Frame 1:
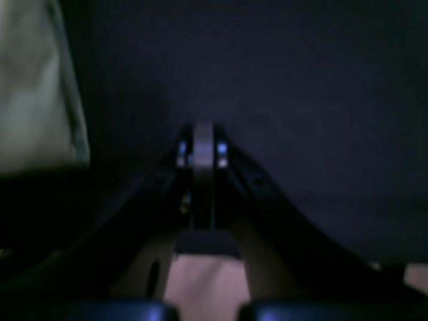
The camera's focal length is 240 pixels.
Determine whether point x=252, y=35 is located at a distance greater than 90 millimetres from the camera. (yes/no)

Yes.

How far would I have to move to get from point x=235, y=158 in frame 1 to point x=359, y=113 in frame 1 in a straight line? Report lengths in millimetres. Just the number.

147

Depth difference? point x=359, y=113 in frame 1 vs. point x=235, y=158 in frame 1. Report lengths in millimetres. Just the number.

99

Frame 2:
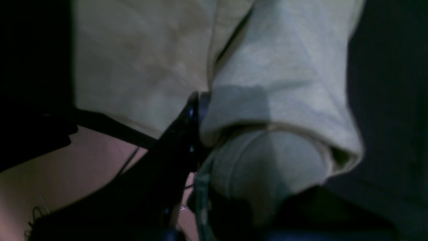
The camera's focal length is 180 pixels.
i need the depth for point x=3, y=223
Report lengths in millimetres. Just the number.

1474

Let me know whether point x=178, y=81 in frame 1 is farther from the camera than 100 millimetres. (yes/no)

Yes.

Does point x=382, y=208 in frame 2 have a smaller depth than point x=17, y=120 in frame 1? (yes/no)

No.

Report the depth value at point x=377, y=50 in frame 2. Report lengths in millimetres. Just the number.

163

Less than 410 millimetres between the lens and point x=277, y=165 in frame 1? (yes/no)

Yes.

